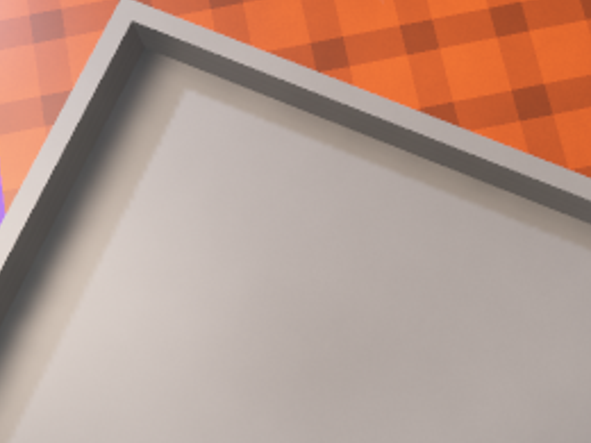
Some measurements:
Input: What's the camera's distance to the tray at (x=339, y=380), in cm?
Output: Estimated at 15.6 centimeters.
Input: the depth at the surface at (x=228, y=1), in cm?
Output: Maybe 19.4 centimeters.
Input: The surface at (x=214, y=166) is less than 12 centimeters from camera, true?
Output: No
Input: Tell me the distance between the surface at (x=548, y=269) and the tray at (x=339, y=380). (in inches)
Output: Just about 2.4 inches.
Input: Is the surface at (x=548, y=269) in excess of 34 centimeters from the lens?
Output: No
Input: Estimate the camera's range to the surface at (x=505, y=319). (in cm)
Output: The camera is 15.9 centimeters from the surface at (x=505, y=319).
